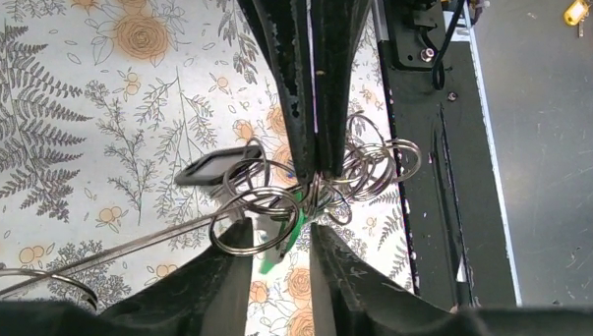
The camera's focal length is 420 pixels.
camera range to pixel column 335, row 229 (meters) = 0.388
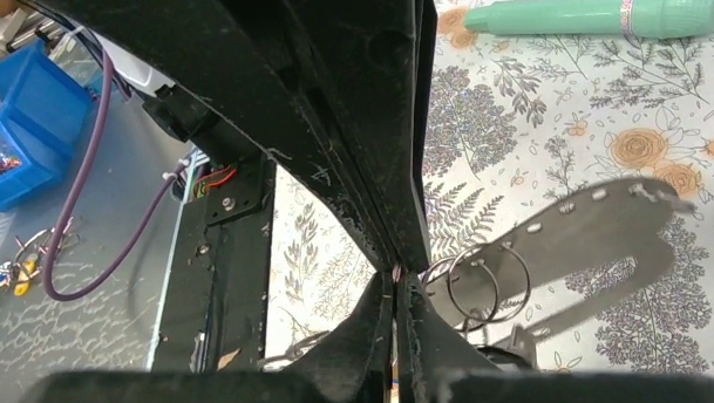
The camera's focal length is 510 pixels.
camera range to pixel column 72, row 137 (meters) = 0.816
